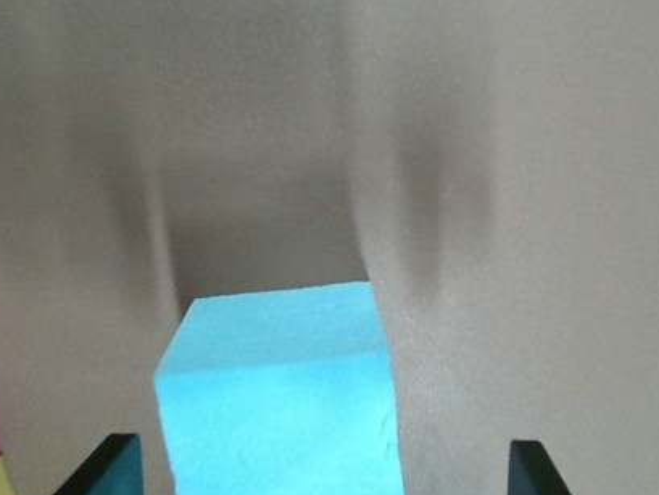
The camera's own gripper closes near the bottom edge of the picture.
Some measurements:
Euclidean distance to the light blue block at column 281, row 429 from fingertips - 3.0 centimeters.
